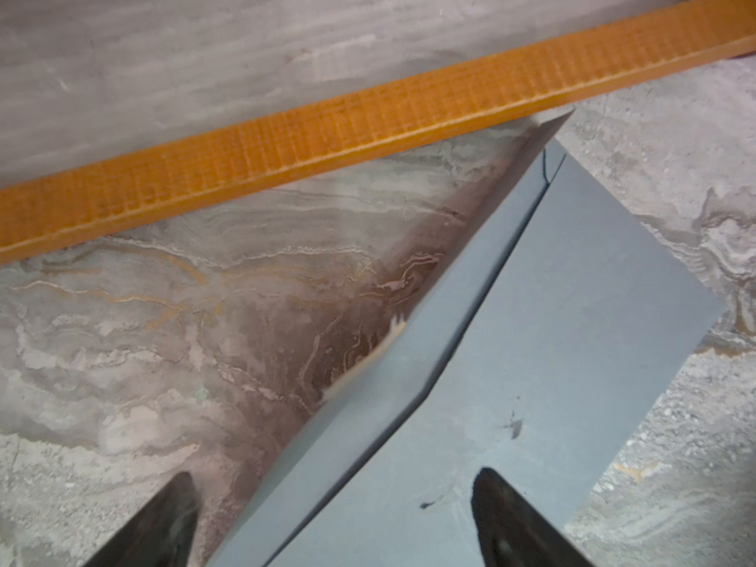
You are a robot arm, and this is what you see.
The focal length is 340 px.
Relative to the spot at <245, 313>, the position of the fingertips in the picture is lower.
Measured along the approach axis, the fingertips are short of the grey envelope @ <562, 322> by 6 centimeters.
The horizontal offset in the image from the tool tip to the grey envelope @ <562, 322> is 9 centimeters right.
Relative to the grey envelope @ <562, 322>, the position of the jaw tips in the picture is lower.
